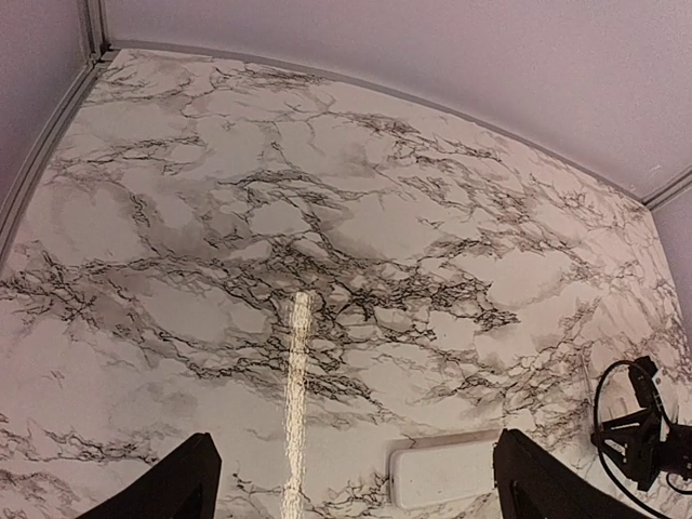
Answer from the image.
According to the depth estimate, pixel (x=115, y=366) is 24.6 centimetres from the camera.
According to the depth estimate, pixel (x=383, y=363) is 32.2 centimetres from the camera.
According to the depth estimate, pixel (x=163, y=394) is 25.2 centimetres from the camera.
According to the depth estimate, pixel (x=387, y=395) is 31.1 centimetres from the camera.
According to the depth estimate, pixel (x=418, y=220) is 40.4 centimetres from the camera.
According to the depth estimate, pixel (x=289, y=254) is 33.6 centimetres from the camera.
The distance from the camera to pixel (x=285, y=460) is 26.2 centimetres.
